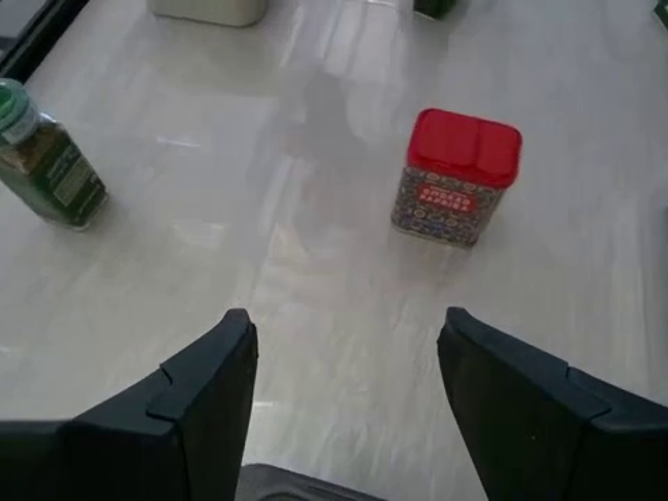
Query: The red spice at column 457, row 174 from the green jar at column 29, row 153, distance? In m, please.
Result: 0.270
Query: Between pixel column 363, row 455 and pixel column 297, row 164, which is at greater depth?
Result: pixel column 297, row 164
Query: Can you tell how far the green jar at column 29, row 153 is from the camera? In m, please.
Result: 0.277
Query: What distance is pixel column 408, row 253 from the camera at? In m, please.
Result: 0.330
Query: Give me the range from the camera to the red spice at column 457, row 174. In m, please.
Result: 0.276
Query: Work out how far pixel column 121, row 407 is from pixel column 363, row 455. In m, please.
Result: 0.234
Query: Tell me which of pixel column 606, row 220 and pixel column 567, row 404 sits nearer to the lens.
Result: pixel column 567, row 404
